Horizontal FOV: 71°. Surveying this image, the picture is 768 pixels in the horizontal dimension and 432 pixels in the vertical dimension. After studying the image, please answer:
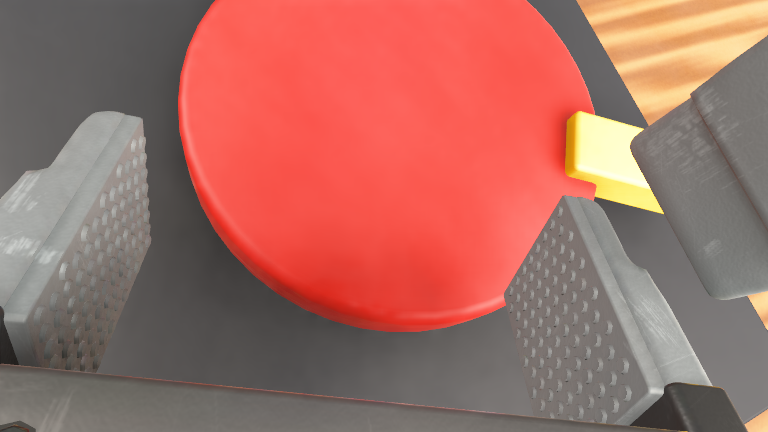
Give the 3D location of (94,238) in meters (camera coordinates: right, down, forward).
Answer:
(-0.050, 0.004, 0.093)

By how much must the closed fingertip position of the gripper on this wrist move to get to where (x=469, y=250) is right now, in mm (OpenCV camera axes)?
(35, 10, 40)

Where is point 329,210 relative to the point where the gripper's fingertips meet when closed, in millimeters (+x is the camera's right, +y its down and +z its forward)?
(-9, -2, 34)

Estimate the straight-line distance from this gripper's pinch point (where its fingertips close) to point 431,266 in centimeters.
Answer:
4.5

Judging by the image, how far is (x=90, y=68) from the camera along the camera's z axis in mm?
220

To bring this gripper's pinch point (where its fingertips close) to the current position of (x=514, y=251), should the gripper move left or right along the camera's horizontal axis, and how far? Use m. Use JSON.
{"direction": "right", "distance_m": 0.051}

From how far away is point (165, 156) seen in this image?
215 mm

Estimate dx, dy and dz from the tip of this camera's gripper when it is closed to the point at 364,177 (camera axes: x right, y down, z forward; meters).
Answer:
(0.002, -0.013, 0.040)

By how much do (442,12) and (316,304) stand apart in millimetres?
118

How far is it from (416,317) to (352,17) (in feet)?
0.35

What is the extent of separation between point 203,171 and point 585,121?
5.14 inches

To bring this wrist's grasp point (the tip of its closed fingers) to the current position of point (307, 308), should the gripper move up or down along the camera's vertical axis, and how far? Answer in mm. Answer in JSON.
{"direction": "down", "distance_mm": 29}

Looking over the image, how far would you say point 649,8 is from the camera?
16.12 inches

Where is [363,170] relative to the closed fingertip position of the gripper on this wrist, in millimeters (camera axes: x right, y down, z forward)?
(1, -15, 41)

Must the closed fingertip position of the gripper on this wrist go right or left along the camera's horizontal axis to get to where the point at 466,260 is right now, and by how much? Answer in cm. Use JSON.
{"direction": "right", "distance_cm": 3.4}

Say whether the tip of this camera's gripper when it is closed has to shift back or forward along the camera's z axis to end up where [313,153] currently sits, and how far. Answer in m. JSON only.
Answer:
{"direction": "forward", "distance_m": 0.039}

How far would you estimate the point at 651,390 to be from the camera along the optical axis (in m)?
0.09

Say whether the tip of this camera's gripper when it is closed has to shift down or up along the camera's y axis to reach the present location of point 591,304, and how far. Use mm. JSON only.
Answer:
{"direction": "down", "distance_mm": 17}

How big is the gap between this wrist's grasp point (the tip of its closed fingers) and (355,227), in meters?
0.03

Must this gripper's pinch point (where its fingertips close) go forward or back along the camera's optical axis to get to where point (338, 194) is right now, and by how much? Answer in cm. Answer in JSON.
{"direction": "forward", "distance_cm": 3.6}
